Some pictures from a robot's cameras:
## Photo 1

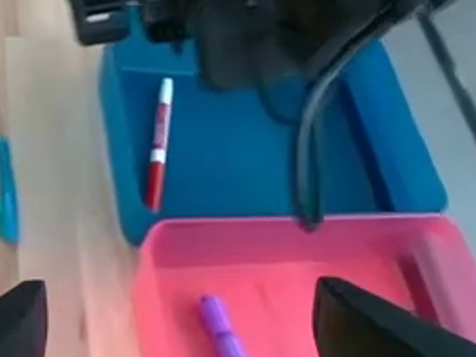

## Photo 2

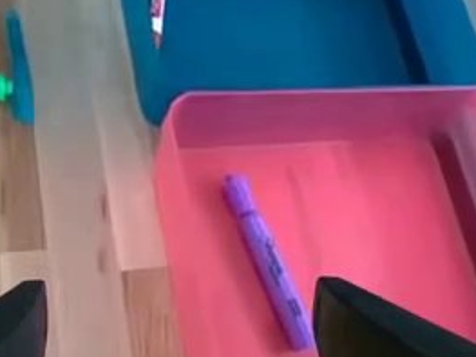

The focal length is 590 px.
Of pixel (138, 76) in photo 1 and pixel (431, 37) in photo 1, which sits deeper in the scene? Pixel (431, 37) in photo 1 is the farther one.
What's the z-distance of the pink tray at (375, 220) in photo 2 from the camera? That's 45.7 centimeters.
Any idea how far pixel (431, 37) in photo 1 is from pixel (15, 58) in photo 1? The distance is about 215.4 centimeters.
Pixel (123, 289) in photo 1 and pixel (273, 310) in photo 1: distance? roughly 11.7 centimeters
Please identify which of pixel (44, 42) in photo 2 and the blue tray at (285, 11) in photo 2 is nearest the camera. I'd say pixel (44, 42) in photo 2.
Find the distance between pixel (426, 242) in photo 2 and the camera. Pixel (426, 242) in photo 2 sits about 46.7 centimeters away.
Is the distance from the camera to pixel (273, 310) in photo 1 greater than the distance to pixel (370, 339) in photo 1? Yes.
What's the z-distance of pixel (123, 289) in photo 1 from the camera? It's 40.6 centimeters away.
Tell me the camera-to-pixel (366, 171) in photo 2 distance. About 47.1 centimeters from the camera.
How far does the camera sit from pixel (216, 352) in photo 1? It's roughly 41.0 centimeters from the lens.
